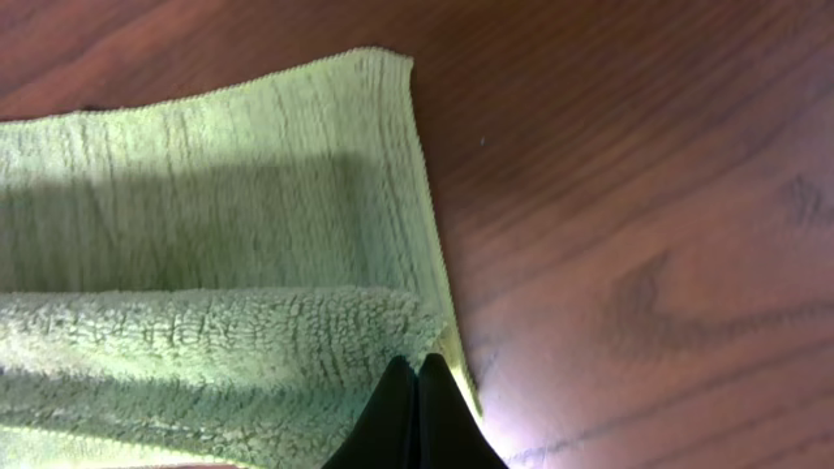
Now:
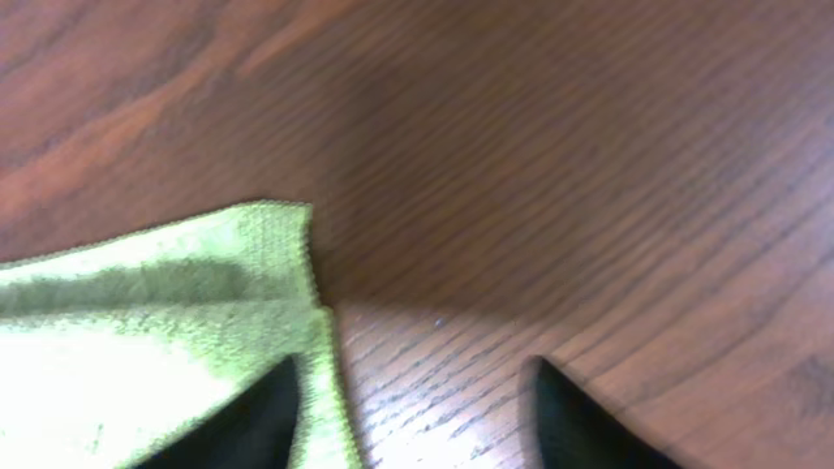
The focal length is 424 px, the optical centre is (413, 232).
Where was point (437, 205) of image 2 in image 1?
[485, 46]
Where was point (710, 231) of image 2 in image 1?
[719, 69]
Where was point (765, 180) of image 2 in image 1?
[773, 23]
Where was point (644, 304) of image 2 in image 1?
[657, 130]
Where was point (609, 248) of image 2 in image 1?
[629, 83]
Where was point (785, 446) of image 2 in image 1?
[768, 250]
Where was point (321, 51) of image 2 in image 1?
out of view
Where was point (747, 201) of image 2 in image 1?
[754, 42]
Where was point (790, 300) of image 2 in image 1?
[785, 128]
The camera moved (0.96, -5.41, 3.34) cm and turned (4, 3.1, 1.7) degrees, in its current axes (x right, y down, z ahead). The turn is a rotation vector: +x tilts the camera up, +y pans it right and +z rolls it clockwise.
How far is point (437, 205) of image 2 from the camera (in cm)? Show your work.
Same point in image 1: (485, 46)
Lens distortion: small
Without the rotation = (485, 46) rotated by (-4, -3.1, -1.7) degrees = (455, 80)
Parallax in y = 80 - 205 = -125 px
Pixels from centre = 80 - 232 = -152 px
Depth = (focal length · move down - pixels from centre · move ahead) / parallax = (424 · (-5.41) - (-152) · 3.34) / (-125) = (-2293.84 - (-507.68)) / (-125) = -1786.16 / (-125) = 14.3 cm
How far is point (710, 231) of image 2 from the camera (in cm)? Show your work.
Same point in image 1: (719, 69)
Lens distortion: small
Without the rotation = (719, 69) rotated by (-4, -3.1, -1.7) degrees = (675, 99)
Parallax in y = 99 - 231 = -132 px
Pixels from centre = 99 - 232 = -133 px
Depth = (focal length · move down - pixels from centre · move ahead) / parallax = (424 · (-5.41) - (-133) · 3.34) / (-132) = (-2293.84 - (-444.22)) / (-132) = -1849.62 / (-132) = 14.0 cm
